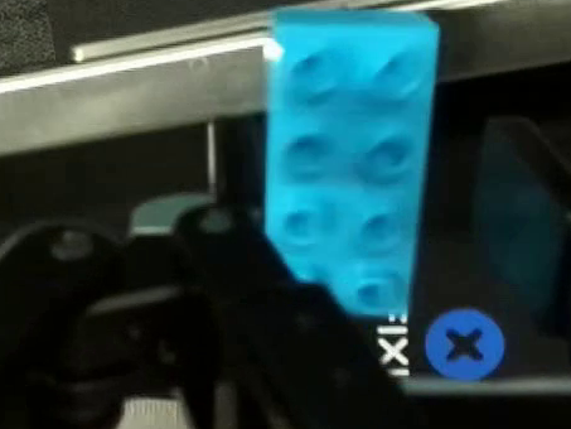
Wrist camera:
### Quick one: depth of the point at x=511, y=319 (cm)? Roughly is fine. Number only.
31

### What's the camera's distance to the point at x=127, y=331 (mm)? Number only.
117

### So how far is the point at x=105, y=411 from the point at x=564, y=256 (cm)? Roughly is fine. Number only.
7

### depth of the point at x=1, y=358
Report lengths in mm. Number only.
96

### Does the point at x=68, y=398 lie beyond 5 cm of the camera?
Yes.

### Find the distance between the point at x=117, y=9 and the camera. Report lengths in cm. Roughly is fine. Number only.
118

